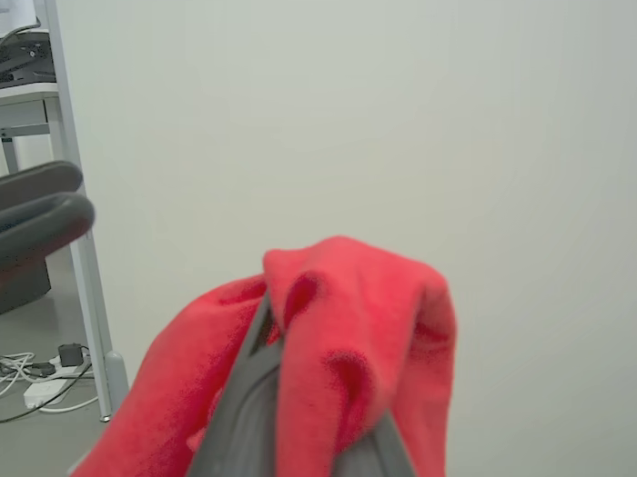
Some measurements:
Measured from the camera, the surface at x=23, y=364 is 48.8 in away.
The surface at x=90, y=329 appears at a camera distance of 39.6 in.
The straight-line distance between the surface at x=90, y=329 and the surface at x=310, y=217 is 26.4 in.
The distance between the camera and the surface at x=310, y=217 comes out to 25.9 in.
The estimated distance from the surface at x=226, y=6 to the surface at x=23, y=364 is 46.4 in.
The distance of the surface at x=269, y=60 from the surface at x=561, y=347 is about 21.7 in.
